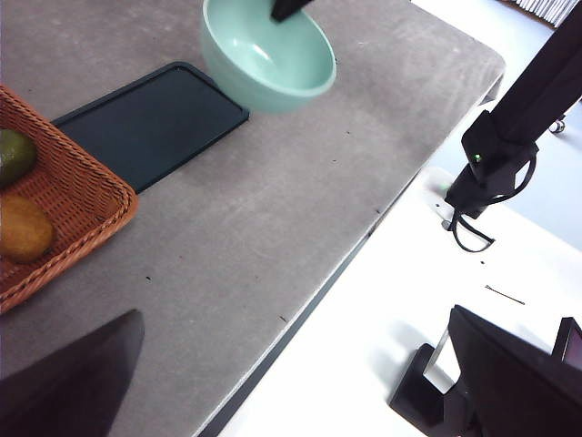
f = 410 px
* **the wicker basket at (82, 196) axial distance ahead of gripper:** 352 mm
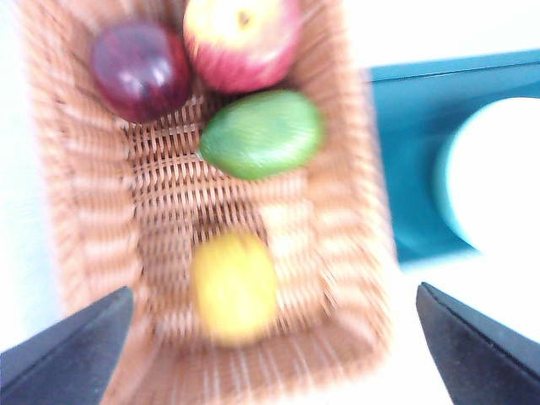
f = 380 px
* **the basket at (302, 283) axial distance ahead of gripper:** 150 mm
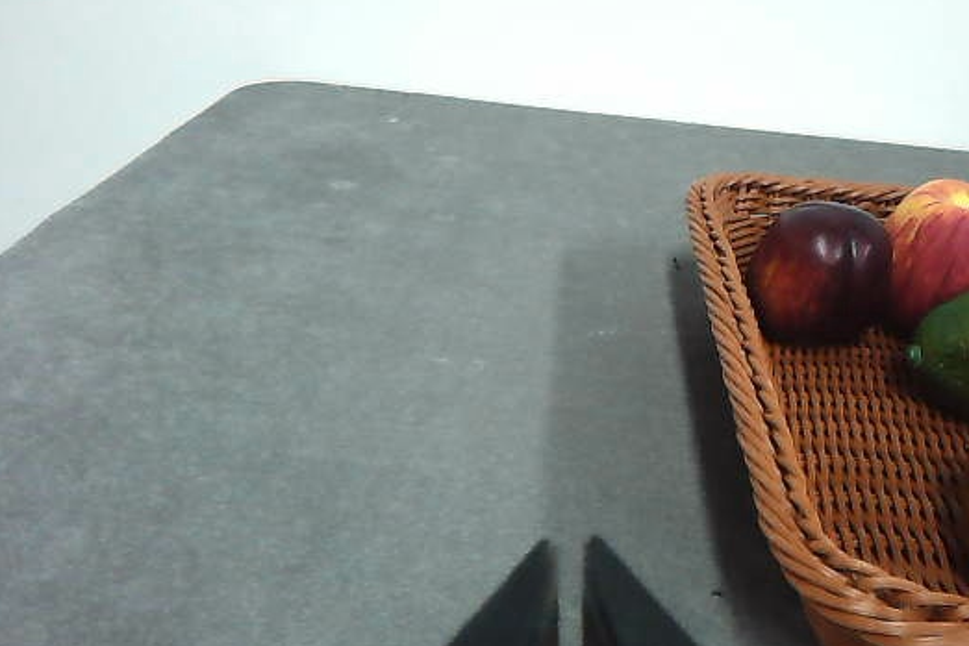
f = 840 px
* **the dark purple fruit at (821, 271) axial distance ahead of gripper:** 248 mm
